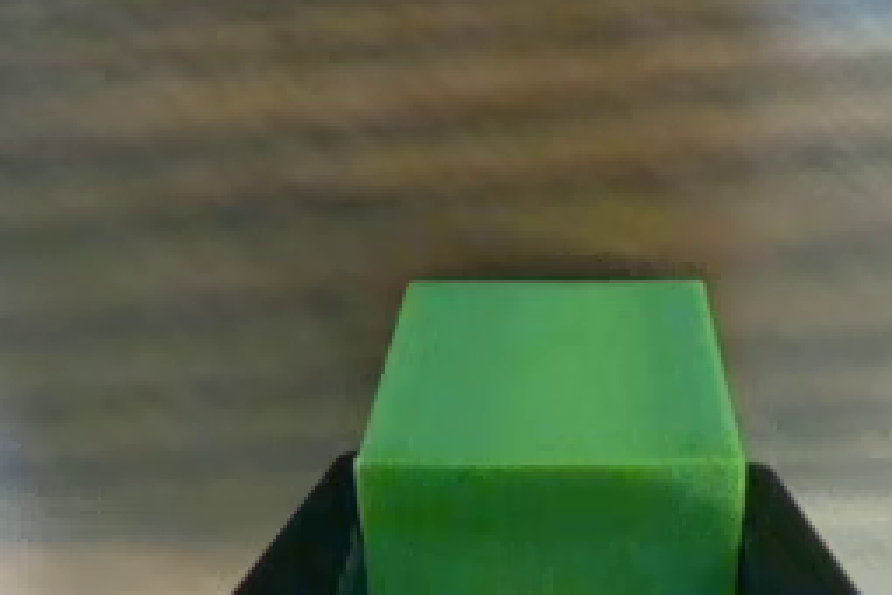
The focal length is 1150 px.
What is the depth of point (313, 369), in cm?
10.4
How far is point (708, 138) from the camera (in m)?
0.095
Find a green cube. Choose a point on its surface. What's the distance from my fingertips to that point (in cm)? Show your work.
Where the fingertips would meet: pixel (559, 515), depth ≈ 9.8 cm
Green cube: pixel (547, 460), depth ≈ 7.6 cm
Ahead = object depth − fingertip depth = 7.6 − 9.8 = -2.2 cm
Right of the fingertips ≈ -0.1 cm
Down from the fingertips ≈ -1.0 cm
Distance = √(ahead² + right² + down²) = √((-2.2)² + (-0.1)² + (-1.0)²) = 2.4 cm
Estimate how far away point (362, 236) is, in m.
0.099
